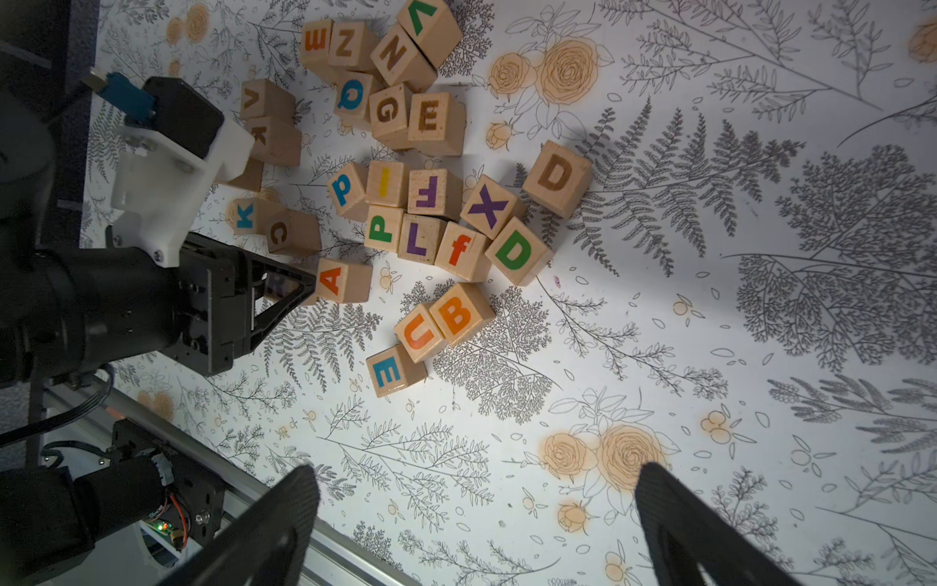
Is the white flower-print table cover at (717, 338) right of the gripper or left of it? right
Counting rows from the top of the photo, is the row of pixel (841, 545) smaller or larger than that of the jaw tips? larger
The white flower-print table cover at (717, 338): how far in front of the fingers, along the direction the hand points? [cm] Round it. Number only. 10
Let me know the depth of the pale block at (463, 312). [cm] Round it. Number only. 22
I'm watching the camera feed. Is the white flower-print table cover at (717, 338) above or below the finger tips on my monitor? above
